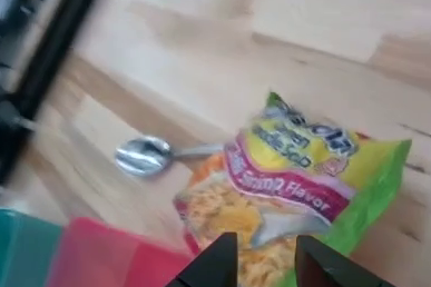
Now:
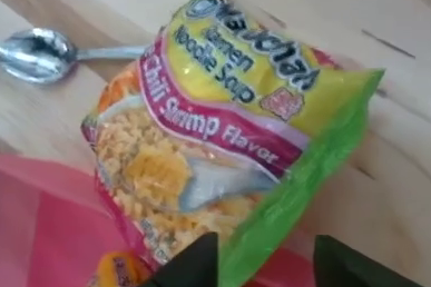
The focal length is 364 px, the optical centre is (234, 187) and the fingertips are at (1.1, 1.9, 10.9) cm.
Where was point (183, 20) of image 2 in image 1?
[258, 120]
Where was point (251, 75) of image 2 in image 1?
[308, 149]
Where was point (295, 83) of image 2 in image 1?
[342, 153]
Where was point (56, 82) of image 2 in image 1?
[156, 173]
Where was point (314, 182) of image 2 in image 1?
[360, 226]
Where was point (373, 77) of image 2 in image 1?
[401, 144]
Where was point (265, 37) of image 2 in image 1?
[318, 125]
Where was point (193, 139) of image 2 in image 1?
[263, 195]
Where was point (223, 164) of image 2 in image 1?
[286, 211]
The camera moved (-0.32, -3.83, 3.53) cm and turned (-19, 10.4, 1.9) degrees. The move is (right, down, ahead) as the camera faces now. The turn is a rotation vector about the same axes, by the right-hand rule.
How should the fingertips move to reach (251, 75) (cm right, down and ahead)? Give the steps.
Same point in image 1: (308, 149)
Lens distortion: small
With the camera's turn undone = (308, 149) rotated by (19, -10.4, -1.9) degrees = (241, 18)
Disparity in y = 18 - 75 = -57 px
Pixels from centre = 18 - 187 = -169 px
Depth = (focal length × move down - pixels from centre × move ahead) / disparity = (364 × (-3.83) - (-169) × 3.53) / (-57) = (-1394.12 - (-596.57)) / (-57) = -797.55 / (-57) = 14.0 cm
Right of the camera = (x - centre x) × depth / focal length = (251 - 234) × 14.0 / 364 = 0.7 cm
Down from the camera = (y - centre y) × depth / focal length = (75 - 187) × 14.0 / 364 = -4.3 cm
From the fingertips = (right, down, depth) - fingertips = (0.7, -4.3, 14.0) - (1.1, 1.9, 10.9) = (-0.4, -6.2, 3.1) cm
Between the fingers? no
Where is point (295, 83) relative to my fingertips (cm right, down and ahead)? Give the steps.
Same point in image 1: (342, 153)
Lens distortion: small
With the camera's turn undone = (342, 153) rotated by (19, -10.4, -1.9) degrees = (276, 23)
Disparity in y = 23 - 83 = -60 px
Pixels from centre = 23 - 187 = -164 px
Depth = (focal length × move down - pixels from centre × move ahead) / disparity = (364 × (-3.83) - (-164) × 3.53) / (-60) = (-1394.12 - (-578.92)) / (-60) = -815.2 / (-60) = 13.6 cm
Right of the camera = (x - centre x) × depth / focal length = (295 - 234) × 13.6 / 364 = 2.3 cm
Down from the camera = (y - centre y) × depth / focal length = (83 - 187) × 13.6 / 364 = -3.9 cm
From the fingertips = (right, down, depth) - fingertips = (2.3, -3.9, 13.6) - (1.1, 1.9, 10.9) = (1.2, -5.8, 2.7) cm
Between the fingers? no
